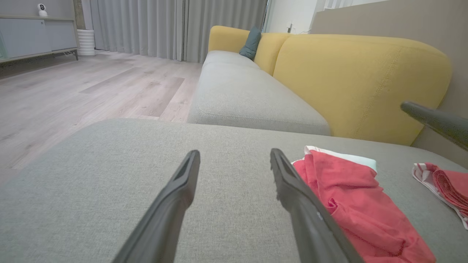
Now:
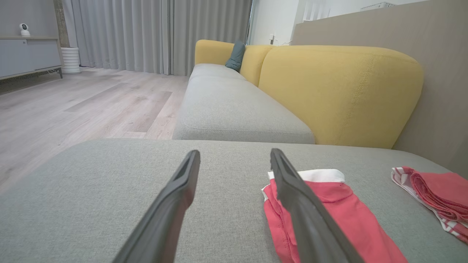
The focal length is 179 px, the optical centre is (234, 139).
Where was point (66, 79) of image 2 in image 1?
[82, 61]
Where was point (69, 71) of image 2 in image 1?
[84, 53]
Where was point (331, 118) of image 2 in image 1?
[350, 110]
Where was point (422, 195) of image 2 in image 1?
[444, 193]
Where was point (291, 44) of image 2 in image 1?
[310, 32]
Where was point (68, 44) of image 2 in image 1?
[83, 26]
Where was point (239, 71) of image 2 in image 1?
[253, 59]
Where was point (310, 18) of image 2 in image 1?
[332, 6]
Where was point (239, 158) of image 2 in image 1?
[257, 144]
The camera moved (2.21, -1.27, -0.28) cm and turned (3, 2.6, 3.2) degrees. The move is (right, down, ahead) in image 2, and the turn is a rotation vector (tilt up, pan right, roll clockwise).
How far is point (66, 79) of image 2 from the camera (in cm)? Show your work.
In image 1: (82, 61)
Lens distortion: too large to triangulate
Depth ≈ 227.0 cm
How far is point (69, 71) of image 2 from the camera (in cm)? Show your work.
In image 1: (84, 53)
Lens distortion: too large to triangulate
Depth ≈ 253.1 cm
